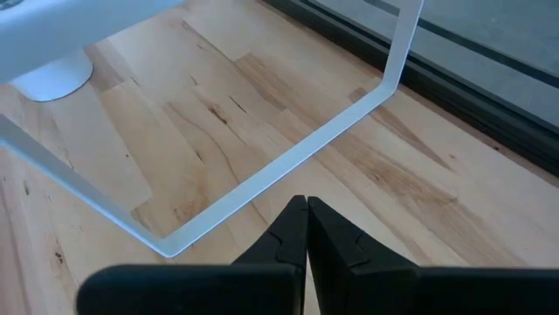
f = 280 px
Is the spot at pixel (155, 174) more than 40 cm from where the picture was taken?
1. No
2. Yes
1
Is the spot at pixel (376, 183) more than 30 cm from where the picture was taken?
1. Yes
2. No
2
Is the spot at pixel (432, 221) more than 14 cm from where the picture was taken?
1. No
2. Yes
2
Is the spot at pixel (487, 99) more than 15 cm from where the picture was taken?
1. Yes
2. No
1
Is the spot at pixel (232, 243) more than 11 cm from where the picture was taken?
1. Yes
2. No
1
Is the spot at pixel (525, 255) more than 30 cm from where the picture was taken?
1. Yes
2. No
2
